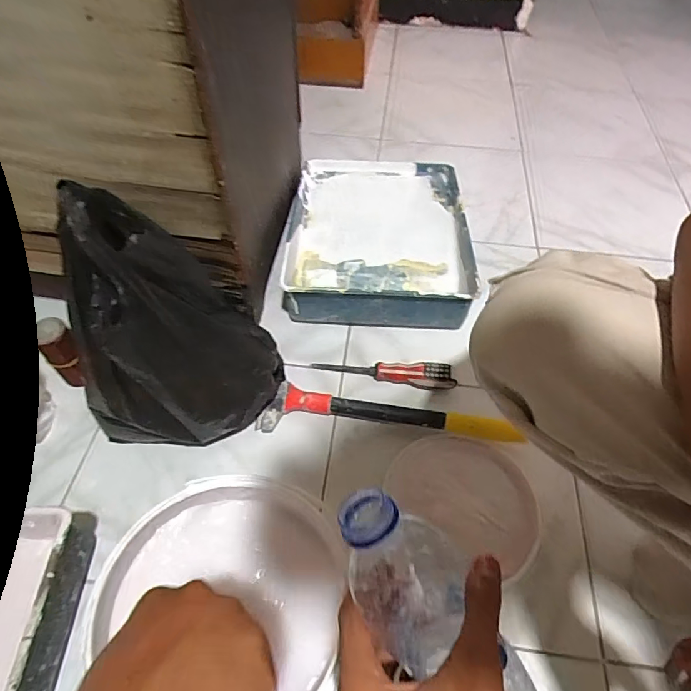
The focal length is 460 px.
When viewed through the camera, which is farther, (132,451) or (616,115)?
(616,115)

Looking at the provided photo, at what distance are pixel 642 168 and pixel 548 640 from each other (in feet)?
2.982

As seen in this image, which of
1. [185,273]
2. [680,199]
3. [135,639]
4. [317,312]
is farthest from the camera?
[680,199]

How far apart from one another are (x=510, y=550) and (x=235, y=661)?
387 mm

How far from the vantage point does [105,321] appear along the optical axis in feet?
1.430

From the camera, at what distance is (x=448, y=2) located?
1.371 m

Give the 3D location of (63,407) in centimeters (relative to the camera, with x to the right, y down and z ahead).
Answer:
(-37.5, 8.2, 61.7)

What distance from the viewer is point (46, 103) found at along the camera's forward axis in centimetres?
41.7

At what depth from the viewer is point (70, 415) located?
611 millimetres

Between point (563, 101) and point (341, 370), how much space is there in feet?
2.960

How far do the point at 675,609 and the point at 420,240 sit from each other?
58.1 cm

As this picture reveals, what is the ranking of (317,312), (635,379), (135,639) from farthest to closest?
(317,312)
(635,379)
(135,639)

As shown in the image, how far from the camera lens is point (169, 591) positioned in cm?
25.6

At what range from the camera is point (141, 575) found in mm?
356

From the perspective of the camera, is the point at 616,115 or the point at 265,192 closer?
the point at 265,192

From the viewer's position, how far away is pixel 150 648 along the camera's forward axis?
207 mm

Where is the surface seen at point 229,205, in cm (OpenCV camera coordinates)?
(-12.9, -15.6, 51.7)

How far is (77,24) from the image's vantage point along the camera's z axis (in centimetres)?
36.4

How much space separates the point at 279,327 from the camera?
757 millimetres

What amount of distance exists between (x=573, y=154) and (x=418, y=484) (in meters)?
0.776

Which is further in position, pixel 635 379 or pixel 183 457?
pixel 183 457

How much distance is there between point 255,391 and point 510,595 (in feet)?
1.186

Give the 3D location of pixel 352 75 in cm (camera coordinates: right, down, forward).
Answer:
(1.7, -70.2, 120.4)
